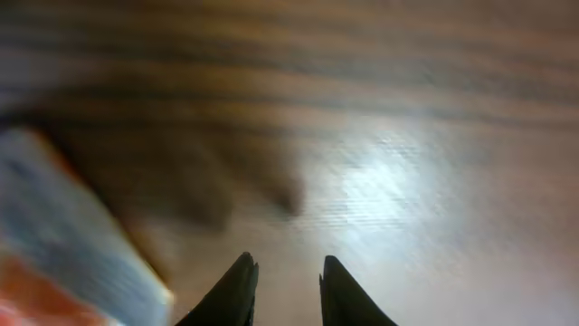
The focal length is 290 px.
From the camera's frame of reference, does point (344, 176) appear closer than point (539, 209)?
Yes

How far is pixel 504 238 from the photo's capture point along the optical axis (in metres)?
0.130

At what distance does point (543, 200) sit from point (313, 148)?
10.5cm

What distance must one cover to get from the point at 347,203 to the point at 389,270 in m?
0.045

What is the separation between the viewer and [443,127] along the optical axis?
97 millimetres

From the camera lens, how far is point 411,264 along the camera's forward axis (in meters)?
0.129

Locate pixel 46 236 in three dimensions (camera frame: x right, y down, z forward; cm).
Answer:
(-7.8, 2.4, 9.4)

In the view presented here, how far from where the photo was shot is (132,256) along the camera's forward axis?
104mm

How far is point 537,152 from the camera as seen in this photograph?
0.109 meters

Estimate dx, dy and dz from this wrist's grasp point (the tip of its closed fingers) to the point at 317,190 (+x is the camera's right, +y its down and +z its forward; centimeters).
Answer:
(1.1, -2.5, 0.7)

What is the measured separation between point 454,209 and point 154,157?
112mm

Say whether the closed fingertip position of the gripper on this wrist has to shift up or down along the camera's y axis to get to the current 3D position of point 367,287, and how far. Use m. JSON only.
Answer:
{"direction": "down", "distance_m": 0.022}

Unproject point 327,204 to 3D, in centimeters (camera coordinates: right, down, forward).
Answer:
(1.5, 1.5, 10.6)

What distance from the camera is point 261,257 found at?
113 millimetres

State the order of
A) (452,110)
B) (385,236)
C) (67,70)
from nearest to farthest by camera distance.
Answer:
(67,70) < (452,110) < (385,236)

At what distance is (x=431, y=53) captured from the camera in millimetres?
85

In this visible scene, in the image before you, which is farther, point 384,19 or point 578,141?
point 578,141

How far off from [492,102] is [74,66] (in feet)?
0.403

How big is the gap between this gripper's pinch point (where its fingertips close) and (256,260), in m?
0.022

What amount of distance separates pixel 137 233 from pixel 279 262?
0.174 feet

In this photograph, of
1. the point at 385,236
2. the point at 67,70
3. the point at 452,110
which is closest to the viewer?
the point at 67,70

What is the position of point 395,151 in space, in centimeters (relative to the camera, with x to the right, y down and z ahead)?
(3.7, -0.3, 9.9)

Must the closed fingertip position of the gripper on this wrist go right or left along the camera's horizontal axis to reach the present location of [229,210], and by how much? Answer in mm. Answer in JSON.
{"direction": "left", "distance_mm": 19}

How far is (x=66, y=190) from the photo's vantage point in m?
0.088

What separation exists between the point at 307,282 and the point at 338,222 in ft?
0.110

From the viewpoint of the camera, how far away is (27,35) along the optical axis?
68 millimetres

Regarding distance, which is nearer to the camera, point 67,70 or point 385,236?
point 67,70
